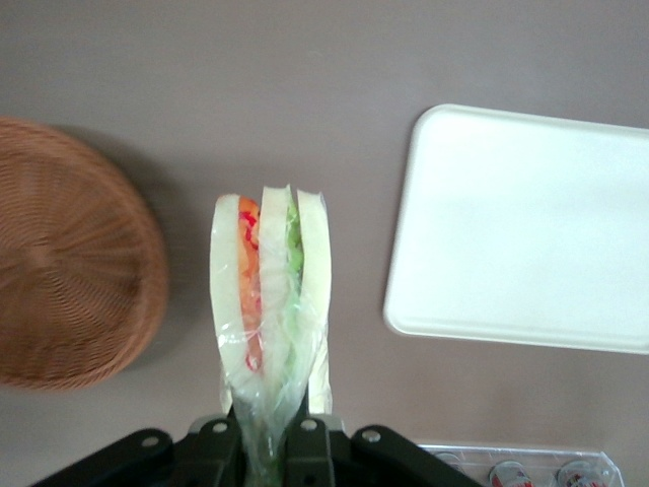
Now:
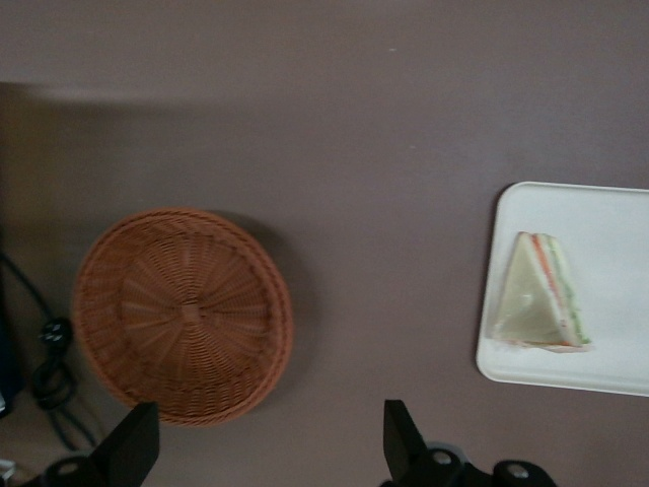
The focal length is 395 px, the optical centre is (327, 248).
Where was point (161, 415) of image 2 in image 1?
[12, 378]
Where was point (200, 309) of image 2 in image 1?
[54, 252]
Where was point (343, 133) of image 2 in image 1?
[228, 29]
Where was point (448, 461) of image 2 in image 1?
on the gripper
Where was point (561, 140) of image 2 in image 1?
[492, 55]
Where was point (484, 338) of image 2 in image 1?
[393, 288]
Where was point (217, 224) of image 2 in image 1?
[58, 143]
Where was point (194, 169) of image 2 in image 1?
[29, 68]
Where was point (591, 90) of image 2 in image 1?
out of view
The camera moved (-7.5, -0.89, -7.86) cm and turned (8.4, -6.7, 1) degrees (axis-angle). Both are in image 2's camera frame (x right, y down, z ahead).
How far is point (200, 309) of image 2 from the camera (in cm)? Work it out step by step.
Match in image 1: (54, 252)
Lens distortion: small
With the camera's turn undone = (54, 252) rotated by (-8.4, 6.7, -1) degrees = (115, 312)
Shift in x = 115 - 200 = -85 px
Pixels from centre = 115 - 327 = -212 px
Depth = (focal length × move right - pixels from centre × move ahead) / shift = (395 × (-7.5) - (-212) × (-7.86)) / (-85) = (-2962.5 - 1666.32) / (-85) = -4628.82 / (-85) = 54.5 cm
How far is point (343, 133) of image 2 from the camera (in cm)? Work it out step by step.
Match in image 1: (228, 29)
Lens distortion: small
With the camera's turn undone = (228, 29) rotated by (-8.4, 6.7, -1) degrees = (278, 104)
Shift in x = 278 - 343 = -65 px
Pixels from centre = 278 - 327 = -49 px
Depth = (focal length × move right - pixels from centre × move ahead) / shift = (395 × (-7.5) - (-49) × (-7.86)) / (-65) = (-2962.5 - 385.14) / (-65) = -3347.64 / (-65) = 51.5 cm
